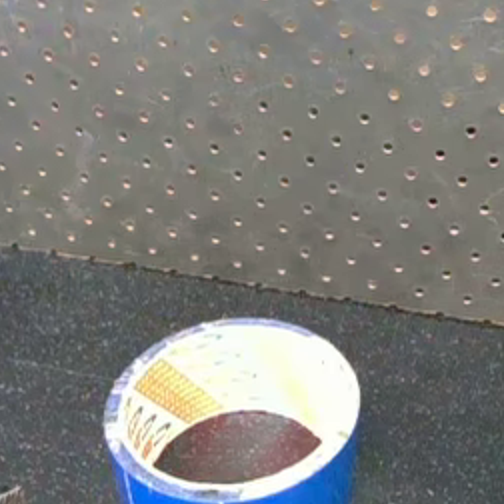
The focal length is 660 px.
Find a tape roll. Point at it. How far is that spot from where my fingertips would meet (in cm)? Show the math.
Where the fingertips would meet: at (338, 495), depth ≈ 9.9 cm
Tape roll: at (235, 395), depth ≈ 28.3 cm
Forward = object depth − fingertip depth = 28.3 − 9.9 = 18.4 cm
Right of the fingertips ≈ -4.4 cm
Down from the fingertips ≈ 1.3 cm
Total distance = √(forward² + right² + down²) = √(18.4² + (-4.4)² + 1.3²) = 19.0 cm
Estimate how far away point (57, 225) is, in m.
0.382
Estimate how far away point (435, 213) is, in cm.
32.9
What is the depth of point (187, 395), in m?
0.269
